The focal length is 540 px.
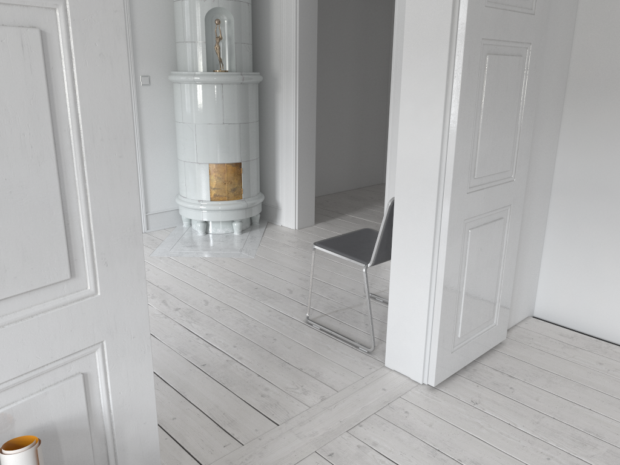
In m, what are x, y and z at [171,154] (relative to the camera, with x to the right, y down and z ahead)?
(-1.21, -0.67, 4.68)

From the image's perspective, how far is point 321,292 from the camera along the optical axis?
11.3 ft

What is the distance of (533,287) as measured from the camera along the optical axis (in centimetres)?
311

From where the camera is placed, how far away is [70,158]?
1083 millimetres

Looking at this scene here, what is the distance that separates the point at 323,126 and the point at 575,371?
13.0ft

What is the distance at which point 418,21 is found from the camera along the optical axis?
211cm

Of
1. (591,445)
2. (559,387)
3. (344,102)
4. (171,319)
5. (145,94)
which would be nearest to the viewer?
(591,445)

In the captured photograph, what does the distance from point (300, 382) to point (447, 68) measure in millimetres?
1485

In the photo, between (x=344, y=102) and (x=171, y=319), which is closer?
(x=171, y=319)

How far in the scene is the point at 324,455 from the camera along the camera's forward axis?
199cm

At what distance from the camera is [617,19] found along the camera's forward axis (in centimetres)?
260

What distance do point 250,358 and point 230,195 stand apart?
2.09 metres

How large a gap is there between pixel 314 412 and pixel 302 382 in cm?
22

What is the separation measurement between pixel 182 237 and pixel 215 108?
111 centimetres

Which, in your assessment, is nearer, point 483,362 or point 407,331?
point 407,331

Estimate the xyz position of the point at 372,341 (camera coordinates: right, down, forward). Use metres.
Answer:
(0.31, 0.55, 2.68)

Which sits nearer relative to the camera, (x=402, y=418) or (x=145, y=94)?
(x=402, y=418)

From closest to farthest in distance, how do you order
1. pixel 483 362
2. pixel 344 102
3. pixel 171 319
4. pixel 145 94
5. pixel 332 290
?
pixel 483 362
pixel 171 319
pixel 332 290
pixel 145 94
pixel 344 102

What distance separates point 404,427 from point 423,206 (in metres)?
0.90

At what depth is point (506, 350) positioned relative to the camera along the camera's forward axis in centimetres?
276

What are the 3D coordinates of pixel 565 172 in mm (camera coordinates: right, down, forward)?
(1383, -313, 2911)

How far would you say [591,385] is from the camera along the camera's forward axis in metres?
2.46

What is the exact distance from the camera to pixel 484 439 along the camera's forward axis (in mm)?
2085
